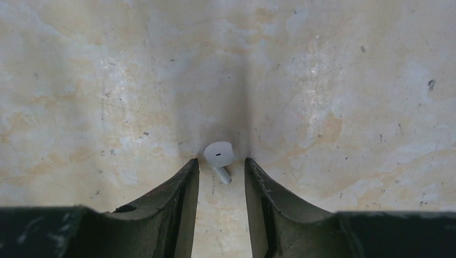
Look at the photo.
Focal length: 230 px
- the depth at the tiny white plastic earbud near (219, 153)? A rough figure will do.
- 146 mm
